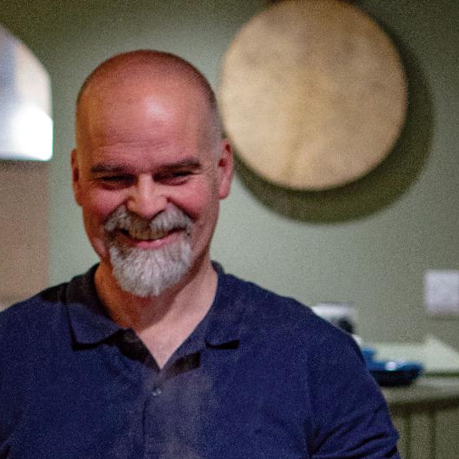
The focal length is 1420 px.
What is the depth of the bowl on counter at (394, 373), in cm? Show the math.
Edges: (367, 368), (423, 370)
Physical size ≈ 14.5 cm
Size in pixels = √((423 − 367)² + (370 − 368)²) = 56 px
Depth = focal length × physical size / size in pixels = 1420 × 14.5 / 56 = 367.7 cm
